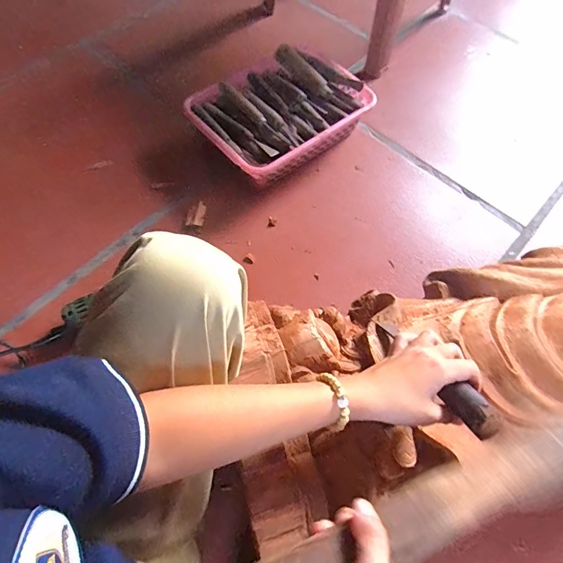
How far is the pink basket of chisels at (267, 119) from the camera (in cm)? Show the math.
Edge pixels: (217, 149), (349, 71)
Physical size ≈ 29.6 cm
Size in pixels = √((349 - 217)² + (149 - 71)²) = 153 px
Focal length ≈ 380 px
Depth = focal length × physical size / size in pixels = 380 × 29.6 / 153 = 73.5 cm
